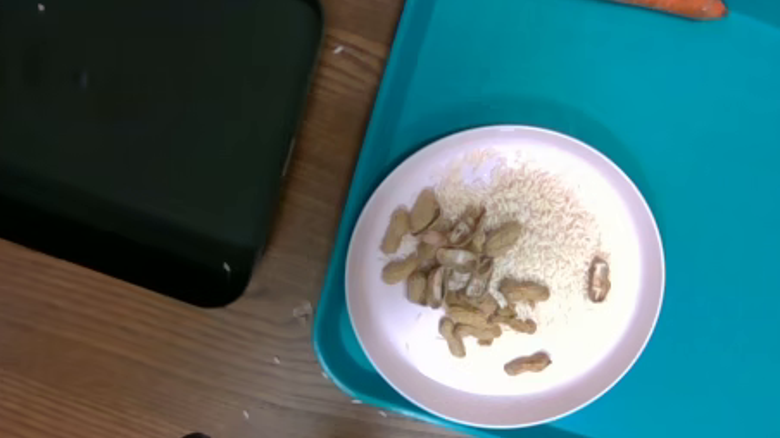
Compared to 3 inches, is the white plate at pixel column 473, row 395 wider? yes
Estimate how far from the lens the white plate at pixel column 473, row 395 is. Roughly 14.3 inches from the viewpoint.
